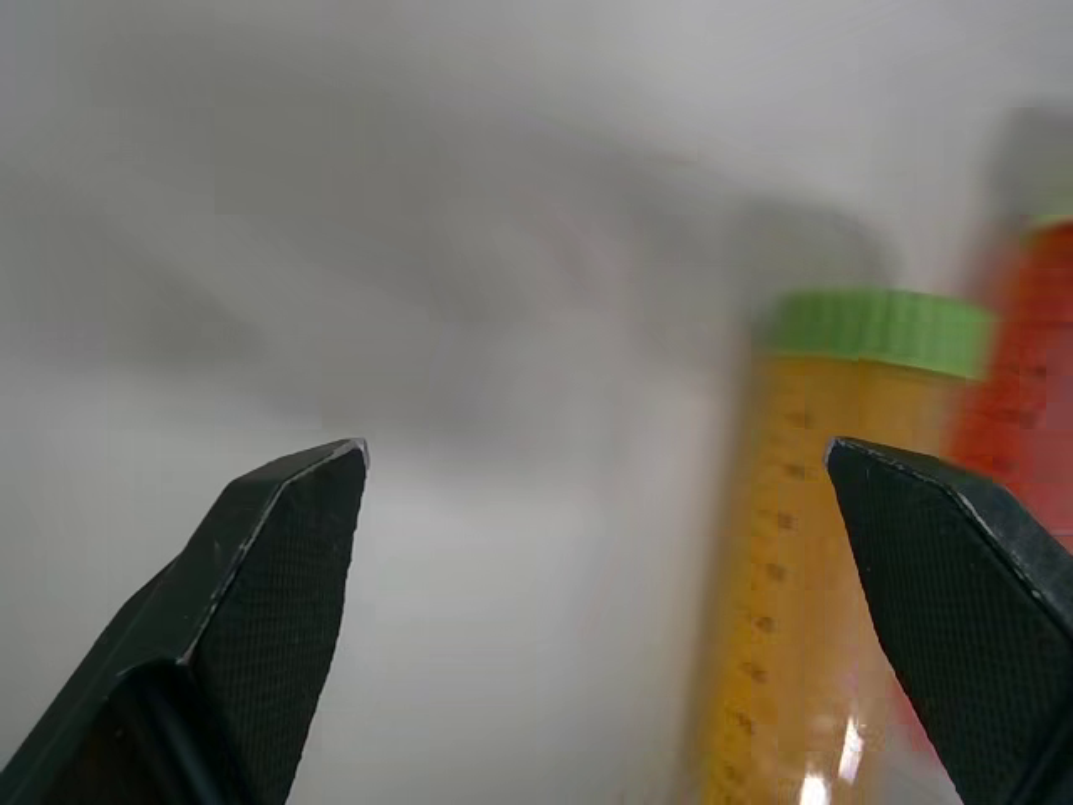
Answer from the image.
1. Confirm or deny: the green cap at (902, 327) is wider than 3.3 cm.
No.
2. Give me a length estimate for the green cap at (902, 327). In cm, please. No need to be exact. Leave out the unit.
5
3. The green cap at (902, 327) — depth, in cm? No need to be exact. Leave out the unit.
13
